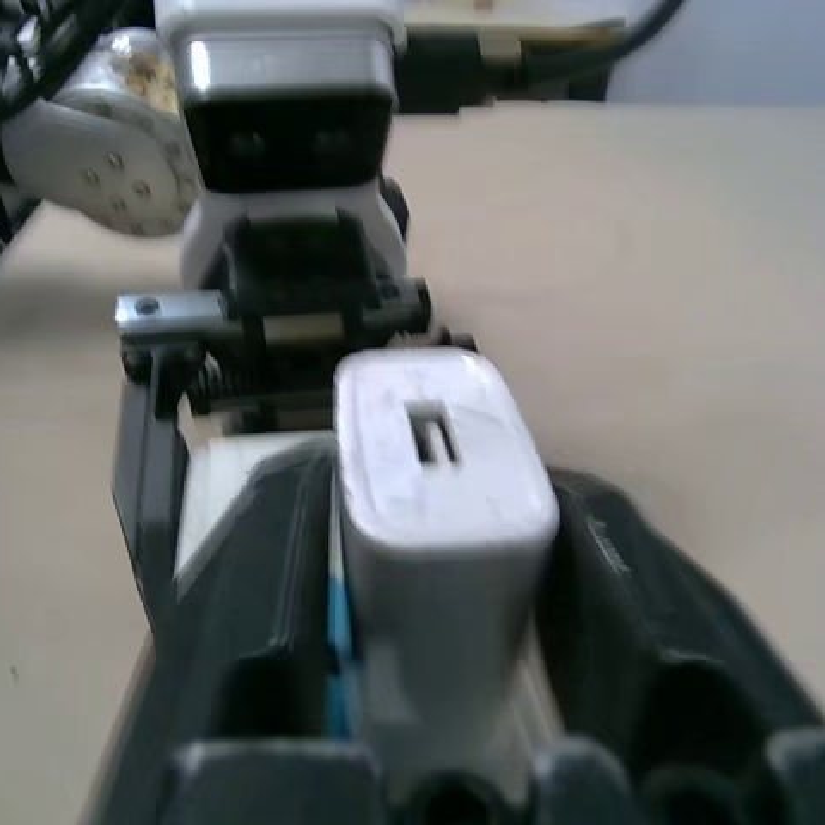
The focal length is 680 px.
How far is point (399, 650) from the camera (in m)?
0.078
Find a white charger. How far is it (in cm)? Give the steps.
Position in the image: (451, 511)
Edges: (345, 577), (541, 566)
Apparent size = √((541 - 345)² + (577 - 566)²) = 196 px
Physical size ≈ 2.1 cm
Depth = focal length · physical size / apparent size = 680 · 2.1 / 196 = 7.3 cm
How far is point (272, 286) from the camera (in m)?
0.157
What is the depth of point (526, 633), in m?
0.079
